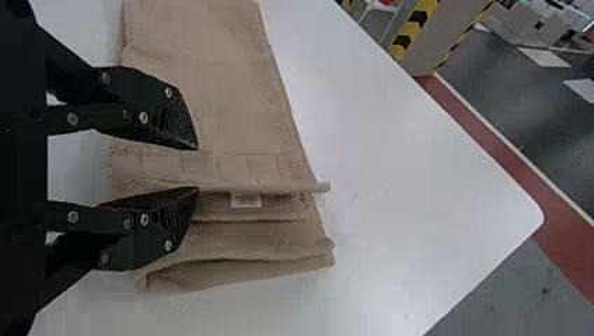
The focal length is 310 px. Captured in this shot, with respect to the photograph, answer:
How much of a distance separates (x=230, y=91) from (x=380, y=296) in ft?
0.836

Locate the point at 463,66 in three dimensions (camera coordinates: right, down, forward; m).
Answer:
(1.900, -1.181, 3.555)

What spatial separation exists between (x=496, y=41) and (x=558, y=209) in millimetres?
4087

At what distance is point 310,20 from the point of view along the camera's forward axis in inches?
23.21

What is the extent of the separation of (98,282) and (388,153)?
0.342 meters

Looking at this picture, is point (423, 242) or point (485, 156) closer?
point (423, 242)

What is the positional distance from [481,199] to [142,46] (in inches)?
18.51

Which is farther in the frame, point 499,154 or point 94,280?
point 499,154

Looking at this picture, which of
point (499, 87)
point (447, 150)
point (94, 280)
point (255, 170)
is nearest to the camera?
point (94, 280)

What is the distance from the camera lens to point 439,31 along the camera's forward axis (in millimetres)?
2386

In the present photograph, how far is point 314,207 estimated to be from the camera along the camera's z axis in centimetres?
28.9

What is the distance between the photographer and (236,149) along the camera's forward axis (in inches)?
11.32

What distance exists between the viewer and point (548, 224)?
2038 mm

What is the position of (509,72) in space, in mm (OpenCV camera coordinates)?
(2874, -1312, 4172)

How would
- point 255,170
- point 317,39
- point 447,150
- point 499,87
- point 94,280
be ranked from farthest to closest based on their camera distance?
point 499,87
point 317,39
point 447,150
point 255,170
point 94,280

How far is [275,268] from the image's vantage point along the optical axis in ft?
0.802

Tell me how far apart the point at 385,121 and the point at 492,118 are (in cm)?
297.3

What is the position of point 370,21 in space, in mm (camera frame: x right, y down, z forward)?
(542, -1141, 2378)

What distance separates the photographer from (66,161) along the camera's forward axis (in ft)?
0.778

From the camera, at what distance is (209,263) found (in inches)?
8.88

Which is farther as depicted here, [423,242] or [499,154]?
[499,154]

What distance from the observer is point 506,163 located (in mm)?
2397

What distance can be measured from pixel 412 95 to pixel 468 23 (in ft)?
8.271
